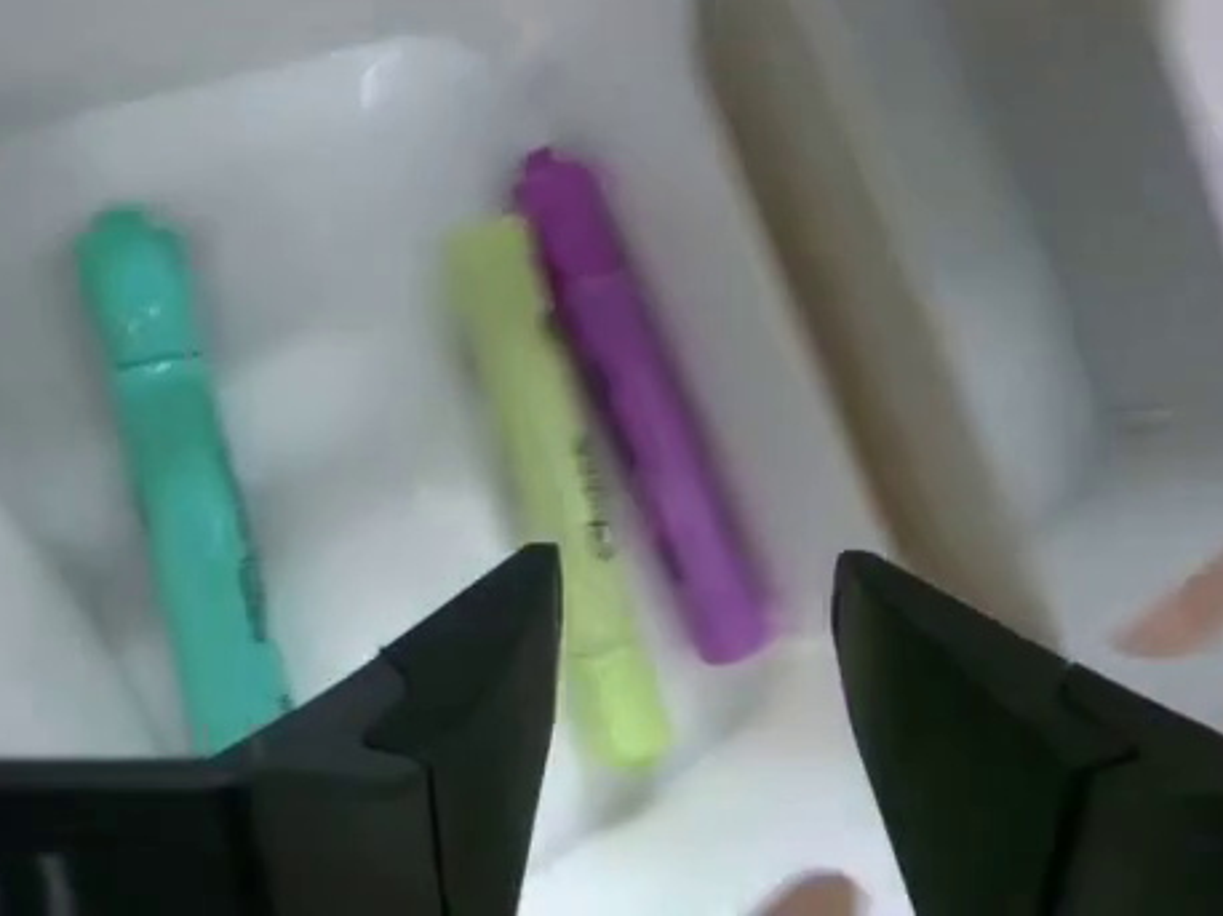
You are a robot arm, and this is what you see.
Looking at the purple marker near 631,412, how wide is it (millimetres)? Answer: Approximately 19 mm.
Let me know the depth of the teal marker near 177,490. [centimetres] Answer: 15.1 cm or so.
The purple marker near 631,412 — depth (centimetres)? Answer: Close to 19.0 cm.
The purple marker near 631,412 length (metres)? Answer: I'd guess 0.119 m.
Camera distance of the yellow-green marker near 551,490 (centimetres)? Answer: Its depth is about 17.8 cm.
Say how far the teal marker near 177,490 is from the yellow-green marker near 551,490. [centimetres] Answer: 6.9 cm or so.
